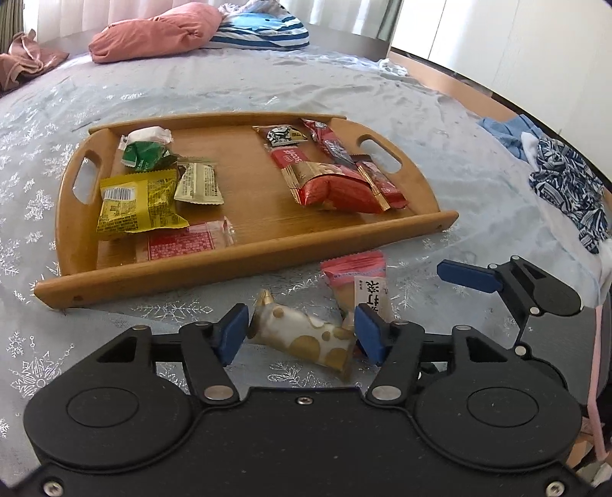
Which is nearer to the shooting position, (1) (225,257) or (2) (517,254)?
(1) (225,257)

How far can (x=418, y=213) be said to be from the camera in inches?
11.13

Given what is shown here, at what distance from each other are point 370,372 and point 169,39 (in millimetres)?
1064

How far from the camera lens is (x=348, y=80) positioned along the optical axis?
2.571 ft

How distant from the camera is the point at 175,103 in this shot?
0.40 m

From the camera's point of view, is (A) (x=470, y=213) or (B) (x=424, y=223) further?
(A) (x=470, y=213)

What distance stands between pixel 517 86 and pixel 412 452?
4.170ft

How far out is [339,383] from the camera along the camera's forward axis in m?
0.15

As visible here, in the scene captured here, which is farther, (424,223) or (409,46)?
(409,46)

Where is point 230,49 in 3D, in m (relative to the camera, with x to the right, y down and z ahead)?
(-0.294, -0.761, 0.919)

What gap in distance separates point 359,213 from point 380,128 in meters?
0.29

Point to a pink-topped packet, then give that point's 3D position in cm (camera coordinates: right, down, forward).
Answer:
[360, 283], at (3.5, 2.6, 17.7)

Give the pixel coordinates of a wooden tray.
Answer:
(268,252)

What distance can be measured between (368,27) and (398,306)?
6.079ft

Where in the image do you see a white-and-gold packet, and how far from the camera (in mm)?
[306,337], 147 mm

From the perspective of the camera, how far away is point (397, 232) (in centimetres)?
23.9

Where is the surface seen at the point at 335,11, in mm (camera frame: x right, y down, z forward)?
(177, -1353, 1271)

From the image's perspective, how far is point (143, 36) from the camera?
0.67 meters

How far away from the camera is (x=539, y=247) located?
29.7 cm

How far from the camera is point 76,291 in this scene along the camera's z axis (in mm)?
131
